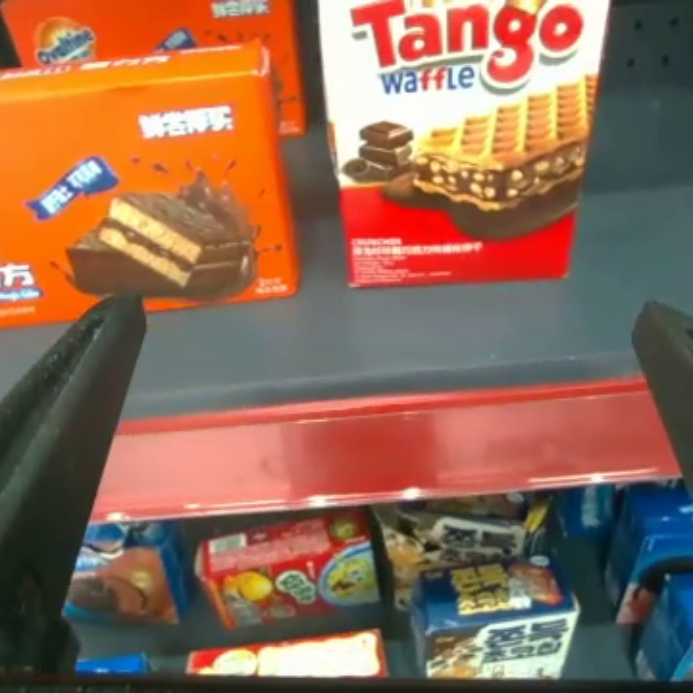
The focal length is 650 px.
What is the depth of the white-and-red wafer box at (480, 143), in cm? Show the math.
Physical span: about 10.0 cm
Opposite edges: (330, 143), (590, 143)
Span in pixels = 590 - 330 = 260 px
Depth = focal length * physical span / span in pixels = 650 * 10.0 / 260 = 25.0 cm
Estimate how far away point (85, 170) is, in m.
0.248
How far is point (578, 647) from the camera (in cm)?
55.8
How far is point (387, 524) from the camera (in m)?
0.522
